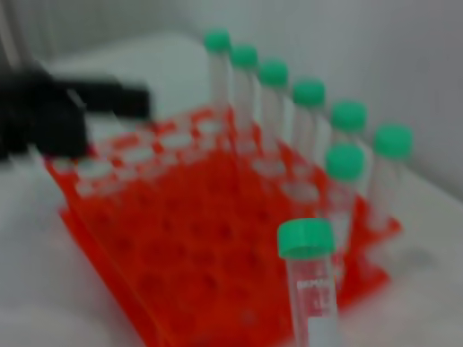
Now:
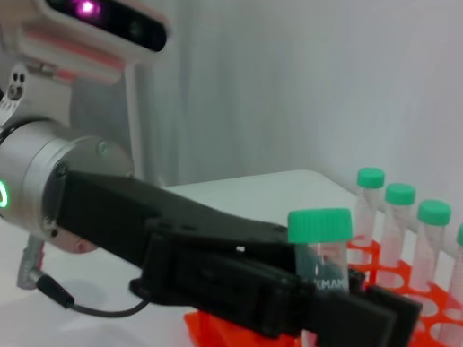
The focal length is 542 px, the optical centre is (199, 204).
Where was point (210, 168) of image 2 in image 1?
[81, 38]
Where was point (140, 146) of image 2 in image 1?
[4, 20]
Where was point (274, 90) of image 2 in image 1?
out of view
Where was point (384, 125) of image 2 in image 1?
out of view
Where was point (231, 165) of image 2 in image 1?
[101, 33]
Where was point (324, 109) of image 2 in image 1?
out of view
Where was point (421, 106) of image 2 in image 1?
out of view
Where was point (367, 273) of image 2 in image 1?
[224, 138]
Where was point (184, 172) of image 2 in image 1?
[56, 45]
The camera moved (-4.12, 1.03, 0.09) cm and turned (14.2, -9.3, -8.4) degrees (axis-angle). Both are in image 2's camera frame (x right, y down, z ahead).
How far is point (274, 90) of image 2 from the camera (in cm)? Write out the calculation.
Same point in image 1: out of view, so can't triangulate
Depth by eye: about 83.9 cm
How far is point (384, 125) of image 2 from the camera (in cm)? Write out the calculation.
Same point in image 1: out of view, so can't triangulate
Depth by eye: about 62.7 cm
